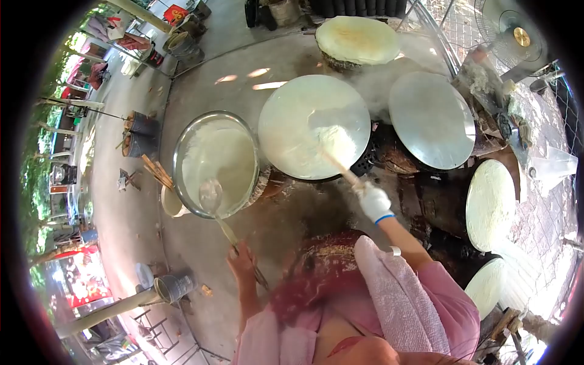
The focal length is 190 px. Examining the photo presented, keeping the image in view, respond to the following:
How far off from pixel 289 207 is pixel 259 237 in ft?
1.156

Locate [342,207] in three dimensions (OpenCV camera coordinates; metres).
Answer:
(0.267, 0.096, 1.362)

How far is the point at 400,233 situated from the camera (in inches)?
17.76

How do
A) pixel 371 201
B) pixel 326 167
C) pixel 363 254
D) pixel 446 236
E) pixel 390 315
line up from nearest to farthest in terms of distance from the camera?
pixel 390 315 → pixel 363 254 → pixel 371 201 → pixel 326 167 → pixel 446 236

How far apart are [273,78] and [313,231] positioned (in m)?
1.355

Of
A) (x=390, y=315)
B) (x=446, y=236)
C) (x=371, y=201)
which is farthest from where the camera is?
(x=446, y=236)

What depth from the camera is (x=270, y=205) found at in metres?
1.414

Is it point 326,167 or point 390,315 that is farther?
point 326,167

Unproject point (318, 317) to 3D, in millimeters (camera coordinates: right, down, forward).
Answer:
(18, 185, 237)

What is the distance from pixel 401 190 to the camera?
1.276 meters

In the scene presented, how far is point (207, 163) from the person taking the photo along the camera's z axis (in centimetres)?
89.3

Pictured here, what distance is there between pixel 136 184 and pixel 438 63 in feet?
12.250

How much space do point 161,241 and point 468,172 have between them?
270.7 cm

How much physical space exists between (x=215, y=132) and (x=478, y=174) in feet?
4.028

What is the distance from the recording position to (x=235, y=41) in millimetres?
1441

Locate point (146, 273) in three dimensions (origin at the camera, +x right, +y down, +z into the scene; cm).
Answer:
(-177.1, 88.2, 135.7)

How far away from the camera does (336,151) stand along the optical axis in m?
0.554

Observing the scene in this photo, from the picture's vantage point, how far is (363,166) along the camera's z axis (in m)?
0.802

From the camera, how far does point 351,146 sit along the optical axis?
1.898 ft

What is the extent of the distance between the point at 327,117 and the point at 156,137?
204.2cm

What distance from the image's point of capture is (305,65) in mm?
1430
